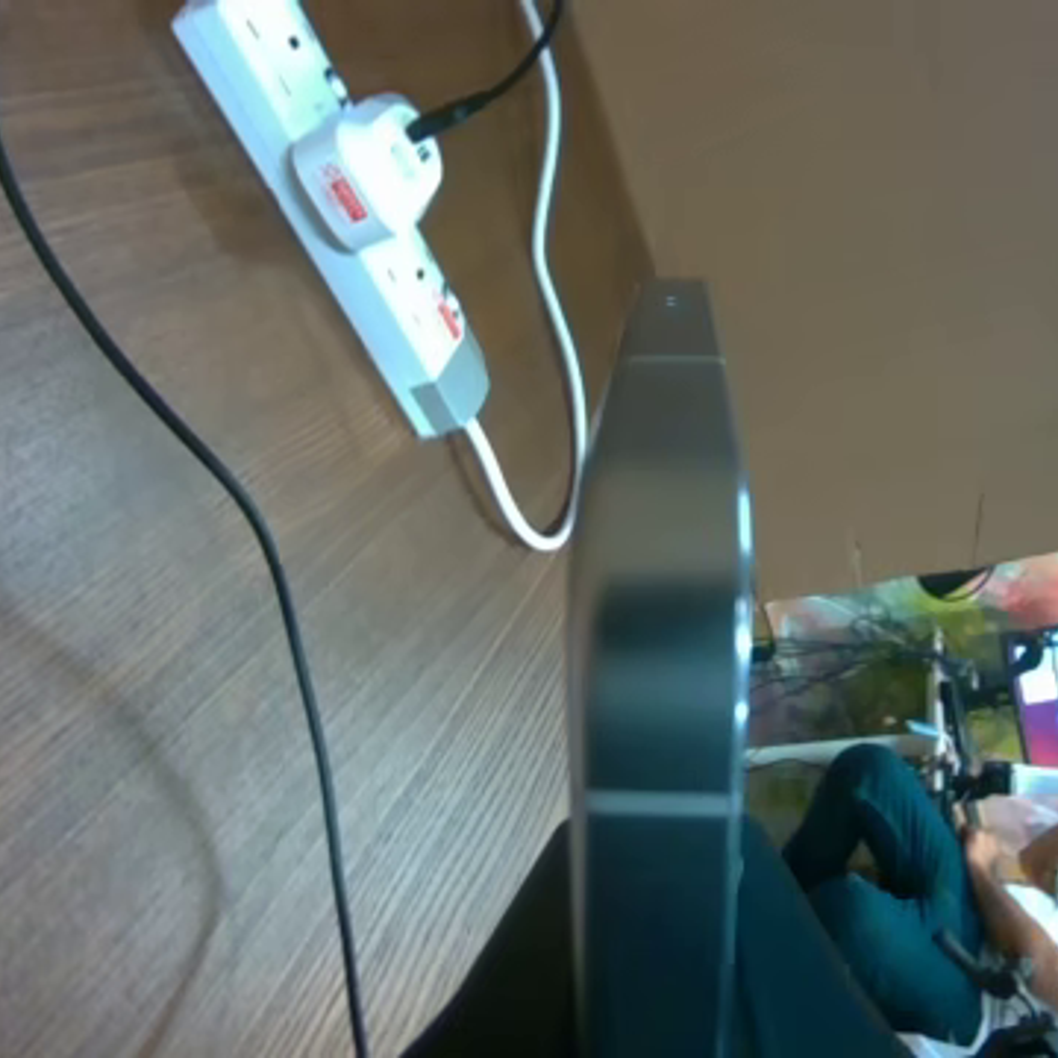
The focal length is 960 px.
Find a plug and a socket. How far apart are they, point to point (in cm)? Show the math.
Plug: at (365, 166), depth: about 37.1 cm
Socket: at (239, 63), depth: about 36.2 cm
Difference in the image plane: about 5.9 cm
Depth difference = 37.1 - 36.2 = 0.9 cm
Straight-line distance = sqrt(difference in the image plane^2 + depth difference^2) = sqrt(5.9^2 + 0.9^2) = 6.0 cm
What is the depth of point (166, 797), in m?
0.309
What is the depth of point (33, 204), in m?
0.297
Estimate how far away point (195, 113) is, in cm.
36.5
